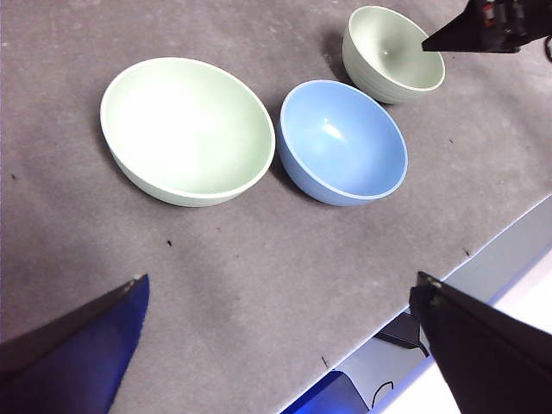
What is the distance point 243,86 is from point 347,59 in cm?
18.1

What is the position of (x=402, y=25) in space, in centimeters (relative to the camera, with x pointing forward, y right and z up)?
(52.7, 16.0, 24.4)

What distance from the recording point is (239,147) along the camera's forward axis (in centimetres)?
36.1

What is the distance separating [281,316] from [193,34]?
12.68 inches

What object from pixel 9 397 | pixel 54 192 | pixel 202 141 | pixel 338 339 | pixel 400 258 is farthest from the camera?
pixel 400 258

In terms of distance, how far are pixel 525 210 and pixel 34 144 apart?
1.846 ft

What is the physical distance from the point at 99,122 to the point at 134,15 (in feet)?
0.486

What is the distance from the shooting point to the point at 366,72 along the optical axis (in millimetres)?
463

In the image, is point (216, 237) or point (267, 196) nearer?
point (216, 237)

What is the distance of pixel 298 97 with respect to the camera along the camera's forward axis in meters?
0.390

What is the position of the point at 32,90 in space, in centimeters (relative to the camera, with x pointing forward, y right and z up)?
(33.8, -21.5, 10.1)

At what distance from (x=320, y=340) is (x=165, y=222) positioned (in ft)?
0.537

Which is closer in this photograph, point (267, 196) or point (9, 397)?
point (9, 397)

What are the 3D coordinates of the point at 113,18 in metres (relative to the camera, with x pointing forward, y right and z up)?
(0.408, -0.175, 0.196)

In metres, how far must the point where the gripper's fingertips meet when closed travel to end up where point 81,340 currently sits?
0.068

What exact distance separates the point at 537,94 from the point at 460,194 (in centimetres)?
35.3

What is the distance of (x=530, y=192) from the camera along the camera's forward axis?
543mm

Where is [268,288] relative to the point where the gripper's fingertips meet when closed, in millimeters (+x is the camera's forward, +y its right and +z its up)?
(202, -12, -42)

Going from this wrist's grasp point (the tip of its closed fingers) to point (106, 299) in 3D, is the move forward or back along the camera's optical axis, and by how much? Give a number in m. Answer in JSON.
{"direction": "back", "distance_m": 0.042}

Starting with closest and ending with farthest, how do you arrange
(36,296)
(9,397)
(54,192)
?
(9,397) < (36,296) < (54,192)

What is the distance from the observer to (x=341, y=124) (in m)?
0.432

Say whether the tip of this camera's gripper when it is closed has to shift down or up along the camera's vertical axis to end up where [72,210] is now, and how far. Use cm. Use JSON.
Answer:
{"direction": "up", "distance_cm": 2.5}

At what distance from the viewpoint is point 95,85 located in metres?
0.364

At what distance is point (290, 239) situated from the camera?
366mm

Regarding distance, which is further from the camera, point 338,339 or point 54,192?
point 338,339

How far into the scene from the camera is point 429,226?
0.441m

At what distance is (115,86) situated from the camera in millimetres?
302
